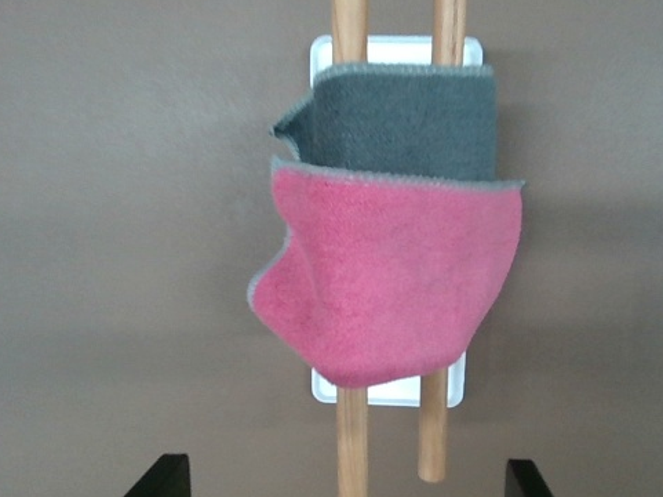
As seen in the photo, from the white tray @ (x=385, y=49) the gripper is off to the left.
From the camera's view, the pink cloth @ (x=382, y=283) is located, with respect to the hand, on the right.
